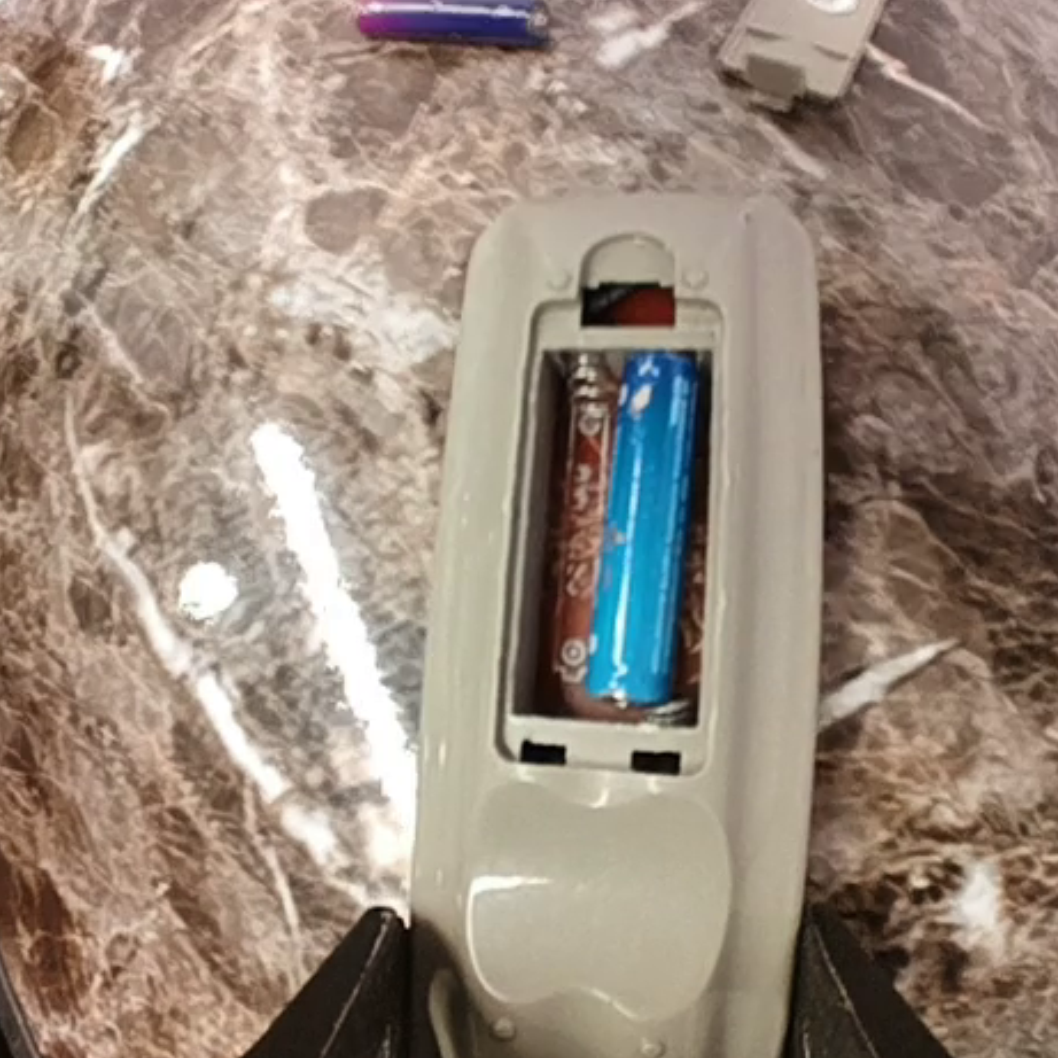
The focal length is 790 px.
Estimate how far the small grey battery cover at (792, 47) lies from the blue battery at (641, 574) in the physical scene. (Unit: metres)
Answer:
0.110 m
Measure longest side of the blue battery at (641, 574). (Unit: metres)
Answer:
0.042 m
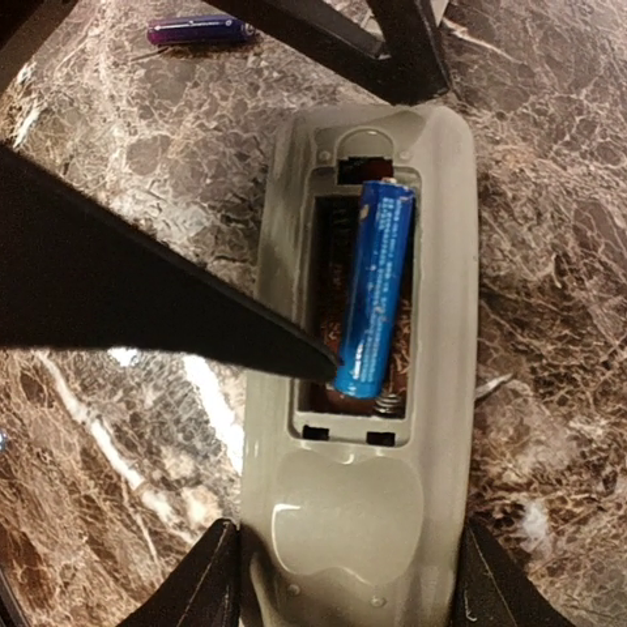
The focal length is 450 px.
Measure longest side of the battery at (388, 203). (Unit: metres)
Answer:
0.044 m
